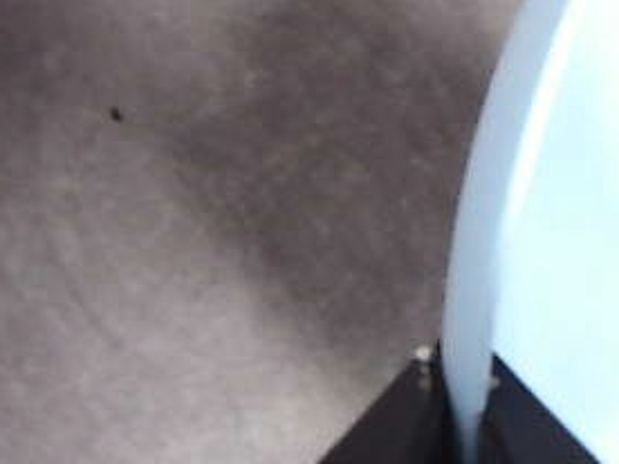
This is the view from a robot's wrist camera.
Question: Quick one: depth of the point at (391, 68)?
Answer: Its depth is about 234 millimetres.

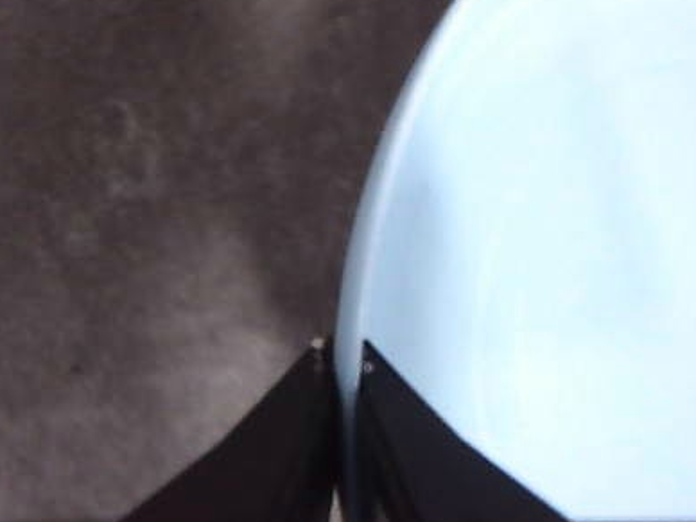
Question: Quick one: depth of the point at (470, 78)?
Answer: Its depth is about 147 millimetres.

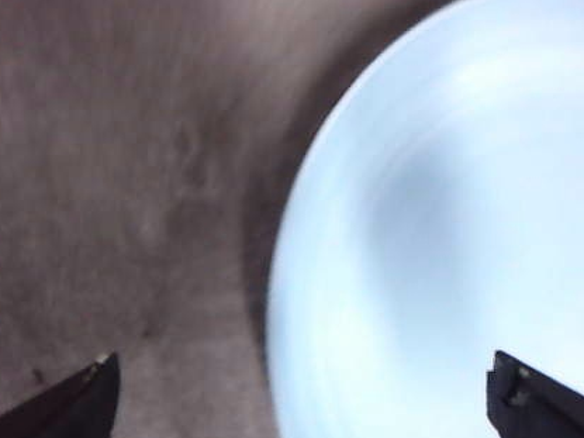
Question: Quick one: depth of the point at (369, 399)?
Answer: Its depth is about 188 millimetres.

